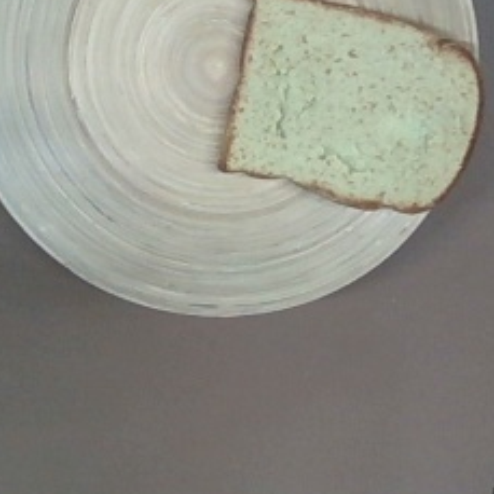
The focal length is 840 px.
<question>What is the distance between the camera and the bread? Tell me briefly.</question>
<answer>Roughly 47.9 centimeters.</answer>
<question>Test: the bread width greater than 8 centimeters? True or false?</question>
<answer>True</answer>
